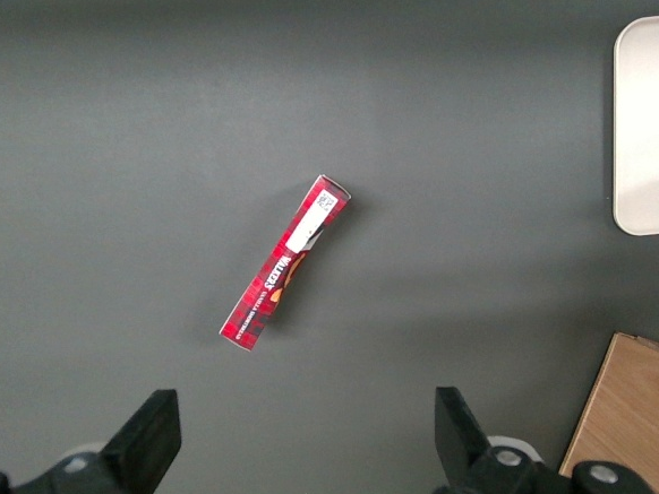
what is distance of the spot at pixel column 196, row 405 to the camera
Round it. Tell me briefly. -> Roughly 0.60 meters.
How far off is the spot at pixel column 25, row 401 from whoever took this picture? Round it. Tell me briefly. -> About 0.60 meters.
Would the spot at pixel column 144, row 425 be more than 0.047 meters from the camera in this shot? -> Yes
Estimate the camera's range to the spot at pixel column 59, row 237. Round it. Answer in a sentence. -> It's roughly 0.56 meters from the lens.
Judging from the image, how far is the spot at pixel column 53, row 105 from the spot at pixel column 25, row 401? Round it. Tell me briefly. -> Around 0.39 meters.
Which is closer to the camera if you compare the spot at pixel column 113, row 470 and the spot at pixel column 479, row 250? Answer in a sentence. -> I'd say the spot at pixel column 113, row 470.
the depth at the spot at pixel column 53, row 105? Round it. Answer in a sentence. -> That's 0.54 meters.
